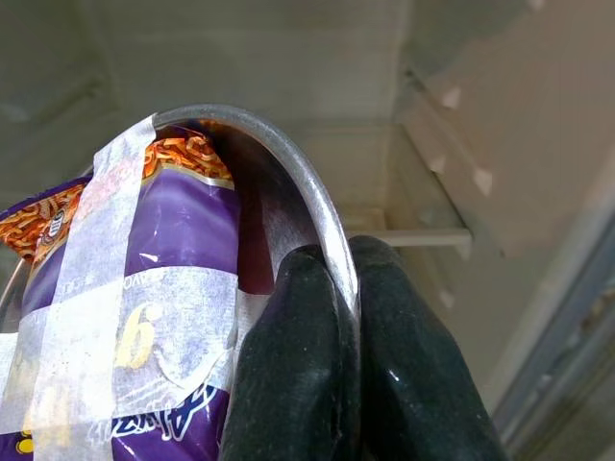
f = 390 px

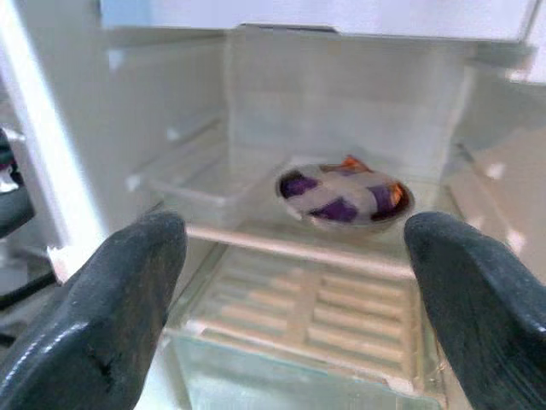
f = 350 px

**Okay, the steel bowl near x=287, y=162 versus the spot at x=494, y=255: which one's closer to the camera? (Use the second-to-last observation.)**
steel bowl near x=287, y=162

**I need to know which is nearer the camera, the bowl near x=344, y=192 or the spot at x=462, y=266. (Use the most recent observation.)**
spot at x=462, y=266

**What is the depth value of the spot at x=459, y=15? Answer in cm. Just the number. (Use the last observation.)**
21.3

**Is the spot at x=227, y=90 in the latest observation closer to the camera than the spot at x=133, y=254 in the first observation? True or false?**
False

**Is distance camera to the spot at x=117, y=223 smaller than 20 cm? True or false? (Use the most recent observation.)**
False

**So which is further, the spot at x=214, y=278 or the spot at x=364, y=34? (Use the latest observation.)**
spot at x=214, y=278

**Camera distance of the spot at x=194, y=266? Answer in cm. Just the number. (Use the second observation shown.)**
54.9

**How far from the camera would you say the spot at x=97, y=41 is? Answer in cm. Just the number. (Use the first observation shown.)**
41.8

